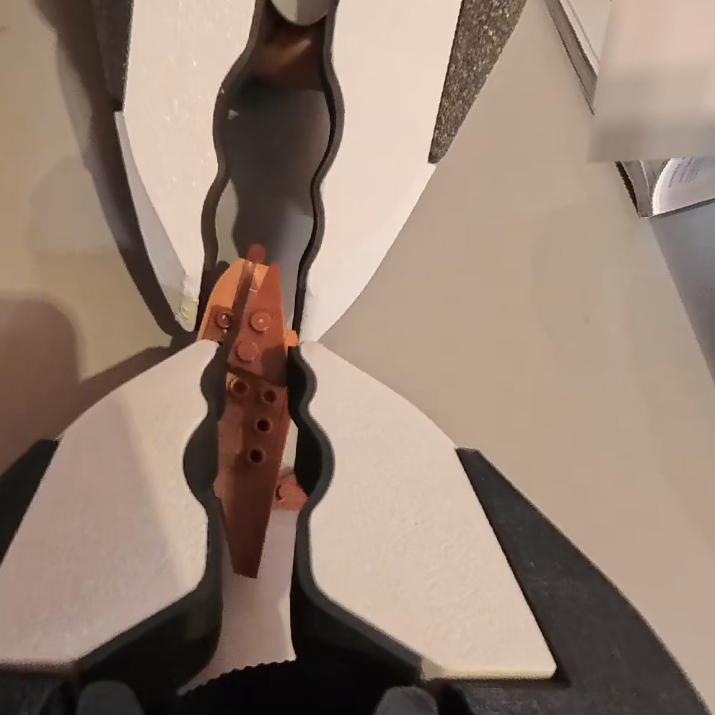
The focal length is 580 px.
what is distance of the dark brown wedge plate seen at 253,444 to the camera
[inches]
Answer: approx. 5.6 in
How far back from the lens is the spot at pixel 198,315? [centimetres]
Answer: approx. 15.3 cm
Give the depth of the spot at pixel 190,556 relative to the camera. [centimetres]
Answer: approx. 7.2 cm
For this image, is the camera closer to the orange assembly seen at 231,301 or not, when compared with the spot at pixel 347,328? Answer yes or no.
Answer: yes
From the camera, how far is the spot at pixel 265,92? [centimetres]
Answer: approx. 21.2 cm
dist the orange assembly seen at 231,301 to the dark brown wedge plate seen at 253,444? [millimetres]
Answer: approx. 39 mm
